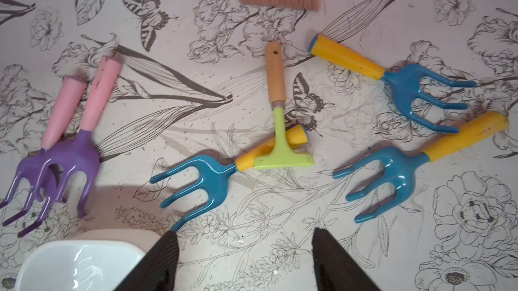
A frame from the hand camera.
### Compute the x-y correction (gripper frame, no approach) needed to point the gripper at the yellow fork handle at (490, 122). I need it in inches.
right 12.0, then down 1.1

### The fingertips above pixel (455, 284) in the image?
yes

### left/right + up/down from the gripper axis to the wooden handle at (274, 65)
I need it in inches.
right 1.4, then up 1.1

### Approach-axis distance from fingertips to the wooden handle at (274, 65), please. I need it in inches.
8.7

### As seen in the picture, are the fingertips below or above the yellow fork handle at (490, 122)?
below

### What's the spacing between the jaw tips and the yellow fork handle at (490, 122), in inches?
13.9

